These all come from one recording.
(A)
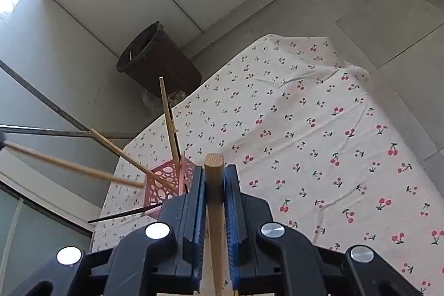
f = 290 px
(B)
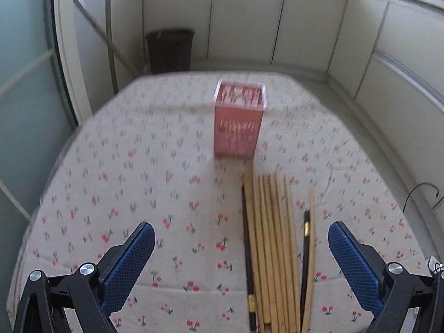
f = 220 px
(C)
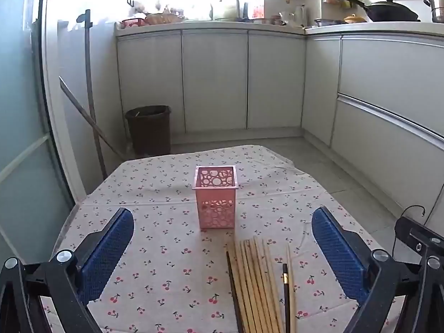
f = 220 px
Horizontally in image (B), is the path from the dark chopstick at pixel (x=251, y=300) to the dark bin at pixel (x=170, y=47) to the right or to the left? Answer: Left
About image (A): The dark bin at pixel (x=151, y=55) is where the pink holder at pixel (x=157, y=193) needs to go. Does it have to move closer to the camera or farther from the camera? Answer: Farther
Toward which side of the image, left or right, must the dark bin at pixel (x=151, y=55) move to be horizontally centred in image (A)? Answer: Right
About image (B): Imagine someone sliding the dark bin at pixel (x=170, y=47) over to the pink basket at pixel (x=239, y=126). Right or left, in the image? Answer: Right
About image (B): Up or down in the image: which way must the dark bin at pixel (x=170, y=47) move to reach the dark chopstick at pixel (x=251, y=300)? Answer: Down
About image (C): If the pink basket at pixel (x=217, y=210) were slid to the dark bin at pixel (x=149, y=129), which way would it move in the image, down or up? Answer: Up
